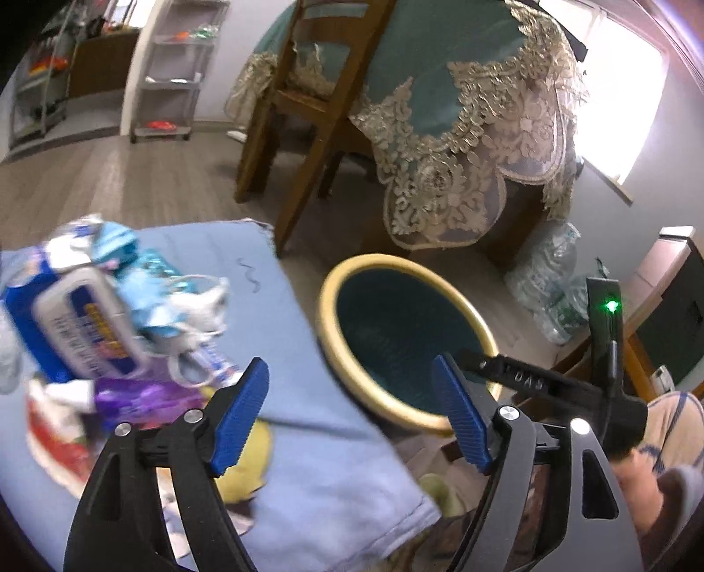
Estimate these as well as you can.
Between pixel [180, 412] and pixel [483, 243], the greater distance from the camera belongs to pixel [483, 243].
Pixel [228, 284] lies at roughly 0.27 m from the camera.
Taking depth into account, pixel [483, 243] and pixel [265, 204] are 1.21 m apart.
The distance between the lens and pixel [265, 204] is 0.88 m.
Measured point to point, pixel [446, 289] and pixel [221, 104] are 1.60 m apart.
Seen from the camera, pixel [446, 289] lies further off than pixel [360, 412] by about 0.17 m.
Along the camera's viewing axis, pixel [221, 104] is 1.16 m out.
